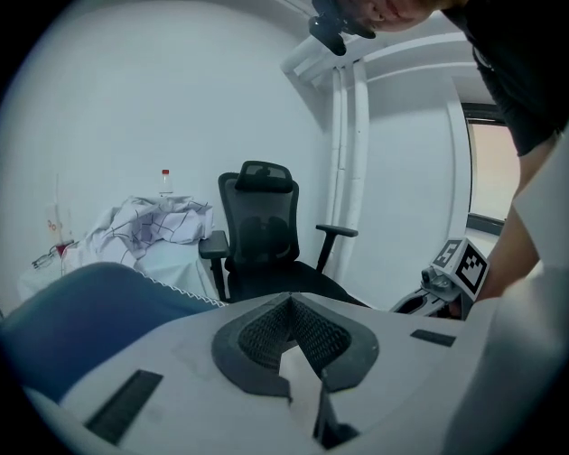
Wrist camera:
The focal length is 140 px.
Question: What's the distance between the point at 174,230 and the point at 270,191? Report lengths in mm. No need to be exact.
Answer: 590 mm

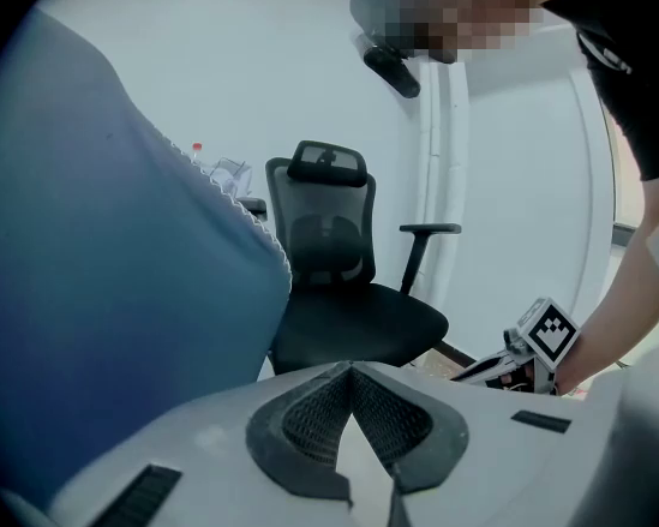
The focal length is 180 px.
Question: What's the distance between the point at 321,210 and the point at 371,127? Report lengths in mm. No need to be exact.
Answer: 644 mm

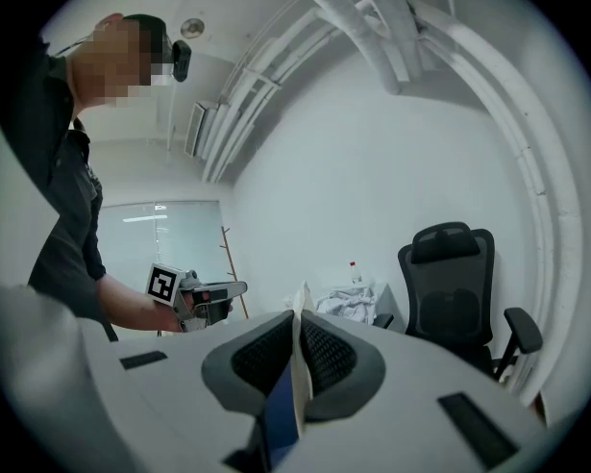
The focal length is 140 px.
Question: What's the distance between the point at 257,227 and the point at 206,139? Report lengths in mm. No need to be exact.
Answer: 1371 mm

